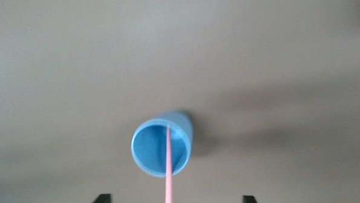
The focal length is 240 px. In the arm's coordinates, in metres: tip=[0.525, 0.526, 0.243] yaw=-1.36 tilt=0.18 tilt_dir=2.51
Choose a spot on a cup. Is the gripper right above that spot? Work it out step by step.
Cup: pixel (162, 147)
Where the gripper would land: (206, 118)
Error right in the picture ≈ -0.075 m
Error up in the picture ≈ -0.046 m
Picture right, in the arm's axes = (cos(yaw), sin(yaw)) = (cos(-1.36), sin(-1.36)) = (0.209, -0.978)
Picture up, in the arm's axes = (-sin(yaw), cos(yaw)) = (0.978, 0.209)
Move = error right · picture right + error up · picture up = -0.075 · (0.209, -0.978) + (-0.046) · (0.978, 0.209) = (-0.061, 0.064) m
Goal = tip + move = (0.525, 0.526) + (-0.061, 0.064) = (0.464, 0.590) m
Distance to move = √((-0.061)² + 0.064²) = 0.088 m
Lined up (within 0.02 m)? 0.088 ≥ 0.02, so no
